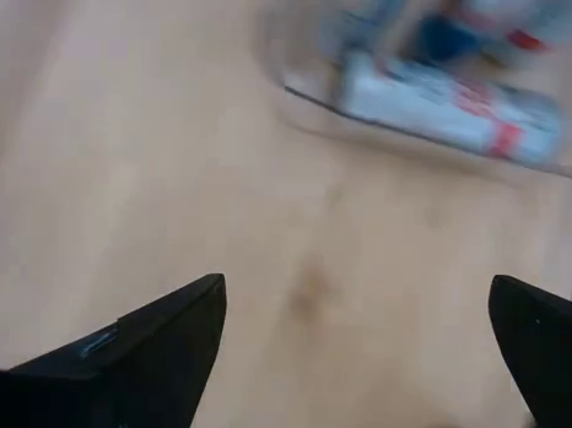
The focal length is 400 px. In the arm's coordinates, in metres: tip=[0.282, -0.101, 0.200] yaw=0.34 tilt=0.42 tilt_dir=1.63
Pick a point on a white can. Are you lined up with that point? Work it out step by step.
White can: at (496, 120)
Spot straight below the gripper: (289, 263)
Error right in the picture ≈ 0.140 m
Error up in the picture ≈ 0.100 m
Picture right, in the arm's axes = (cos(yaw), sin(yaw)) = (cos(0.34), sin(0.34)) = (0.943, 0.333)
Picture up, in the arm's axes = (-sin(yaw), cos(yaw)) = (-0.333, 0.943)
Move = error right × picture right + error up × picture up = 0.140 × (0.943, 0.333) + 0.100 × (-0.333, 0.943) = (0.099, 0.141) m
Goal = tip + move = (0.282, -0.101) + (0.099, 0.141) = (0.381, 0.040) m
Length of the move = √(0.099² + 0.141²) = 0.172 m
Lined up (within 0.02 m)? 0.172 ≥ 0.02, so no
